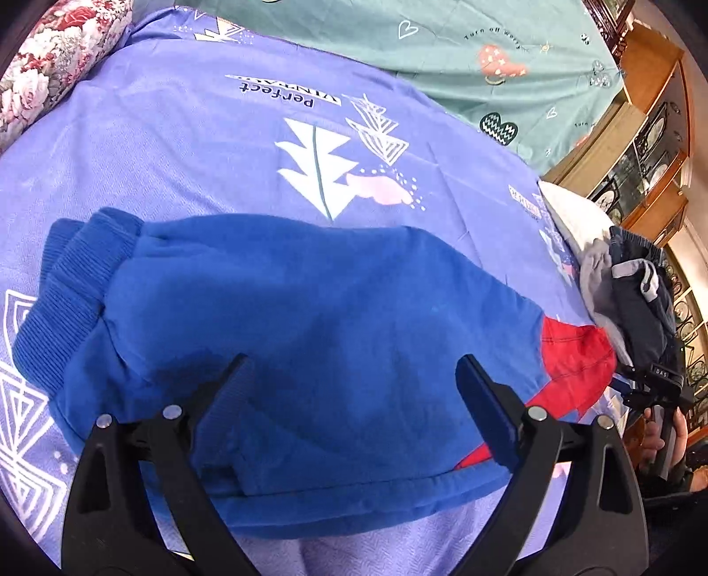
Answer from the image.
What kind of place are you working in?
You are at a bed in a room with wooden, glass-fronted cabinets.
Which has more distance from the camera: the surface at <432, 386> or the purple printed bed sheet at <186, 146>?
The purple printed bed sheet at <186, 146>
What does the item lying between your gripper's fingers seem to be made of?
Soft fabric with a ribbed edge
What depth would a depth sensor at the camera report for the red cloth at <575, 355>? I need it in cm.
28.2 cm
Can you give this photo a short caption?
Gripper over a folded blue and red garment
